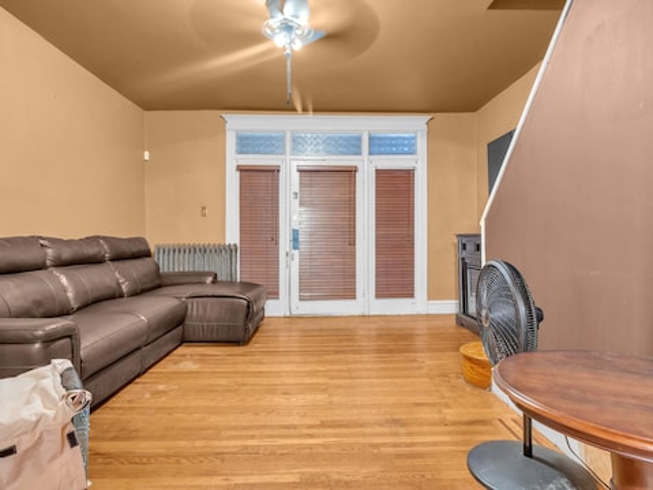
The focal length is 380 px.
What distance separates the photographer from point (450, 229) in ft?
16.4

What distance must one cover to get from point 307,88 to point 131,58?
65.7 inches

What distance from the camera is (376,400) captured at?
91.7 inches

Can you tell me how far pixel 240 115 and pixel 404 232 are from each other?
2.56m

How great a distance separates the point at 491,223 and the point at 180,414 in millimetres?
2133

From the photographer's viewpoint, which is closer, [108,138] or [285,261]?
[108,138]

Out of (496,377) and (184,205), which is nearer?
(496,377)

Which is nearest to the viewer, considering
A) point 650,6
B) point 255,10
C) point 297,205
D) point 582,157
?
point 650,6

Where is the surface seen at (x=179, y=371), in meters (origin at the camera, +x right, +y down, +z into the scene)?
(-1.09, 0.94, 2.83)

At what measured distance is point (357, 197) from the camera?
16.1 ft

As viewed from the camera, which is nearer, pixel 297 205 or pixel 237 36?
pixel 237 36

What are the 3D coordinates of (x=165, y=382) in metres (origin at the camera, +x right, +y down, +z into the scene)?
(-1.10, 0.94, 2.62)

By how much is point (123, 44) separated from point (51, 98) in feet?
2.48

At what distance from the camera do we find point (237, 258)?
4826 mm

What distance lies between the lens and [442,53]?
3345 mm

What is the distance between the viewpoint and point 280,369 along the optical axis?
9.53 feet

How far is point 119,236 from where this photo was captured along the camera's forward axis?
14.0ft

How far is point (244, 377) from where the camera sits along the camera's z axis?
2725mm

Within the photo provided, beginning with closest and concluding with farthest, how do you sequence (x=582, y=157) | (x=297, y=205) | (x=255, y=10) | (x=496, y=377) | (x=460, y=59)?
(x=496, y=377) → (x=582, y=157) → (x=255, y=10) → (x=460, y=59) → (x=297, y=205)

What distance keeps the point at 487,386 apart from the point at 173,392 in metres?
2.02

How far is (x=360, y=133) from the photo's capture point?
4.91 meters

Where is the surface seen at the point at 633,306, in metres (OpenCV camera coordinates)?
(1.09, 0.22, 1.36)

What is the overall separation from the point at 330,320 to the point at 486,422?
9.12ft
